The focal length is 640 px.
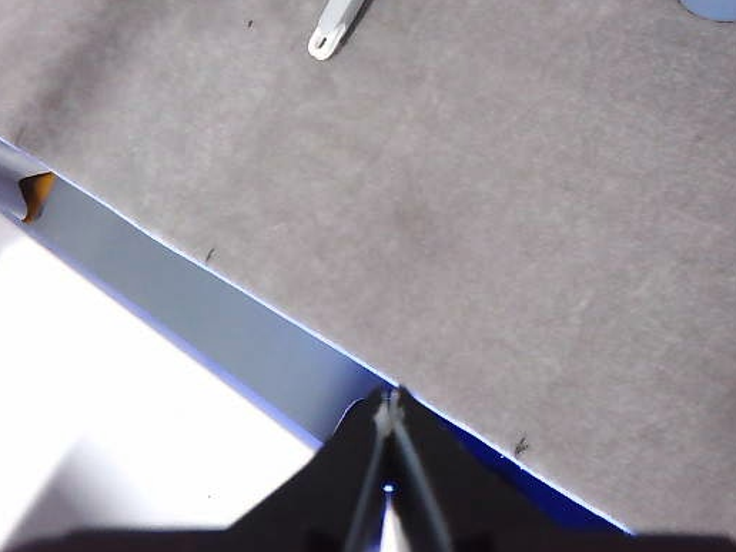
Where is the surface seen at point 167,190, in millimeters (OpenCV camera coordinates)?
(-132, -56, 429)

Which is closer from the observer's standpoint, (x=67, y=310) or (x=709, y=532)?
(x=709, y=532)

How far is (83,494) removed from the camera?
39.6 cm

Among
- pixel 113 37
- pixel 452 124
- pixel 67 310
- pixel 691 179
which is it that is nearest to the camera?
pixel 691 179

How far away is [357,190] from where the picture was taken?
36.7 centimetres

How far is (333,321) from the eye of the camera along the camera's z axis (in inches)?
13.94

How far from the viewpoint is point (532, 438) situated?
295 mm

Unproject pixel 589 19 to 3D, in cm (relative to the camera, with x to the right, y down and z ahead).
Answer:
(11.4, -13.2, 33.0)

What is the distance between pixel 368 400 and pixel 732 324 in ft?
0.70

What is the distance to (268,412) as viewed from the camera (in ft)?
1.18

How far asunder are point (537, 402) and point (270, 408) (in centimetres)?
14.8

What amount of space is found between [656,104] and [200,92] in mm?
286

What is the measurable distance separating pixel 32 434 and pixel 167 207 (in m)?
0.17

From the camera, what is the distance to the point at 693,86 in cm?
29.9

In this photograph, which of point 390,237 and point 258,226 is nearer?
point 390,237

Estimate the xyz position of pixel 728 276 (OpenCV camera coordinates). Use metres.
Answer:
(0.156, 0.000, 0.275)

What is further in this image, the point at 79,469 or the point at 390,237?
the point at 79,469

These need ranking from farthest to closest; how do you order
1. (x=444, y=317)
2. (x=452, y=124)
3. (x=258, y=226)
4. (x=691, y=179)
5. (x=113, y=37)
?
(x=113, y=37) > (x=258, y=226) > (x=452, y=124) > (x=444, y=317) > (x=691, y=179)

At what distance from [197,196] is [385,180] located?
0.13m

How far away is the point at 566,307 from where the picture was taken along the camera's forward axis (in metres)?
0.30

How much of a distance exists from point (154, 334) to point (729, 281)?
31.8 cm

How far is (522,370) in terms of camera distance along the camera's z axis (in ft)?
1.00

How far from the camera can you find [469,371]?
1.034ft
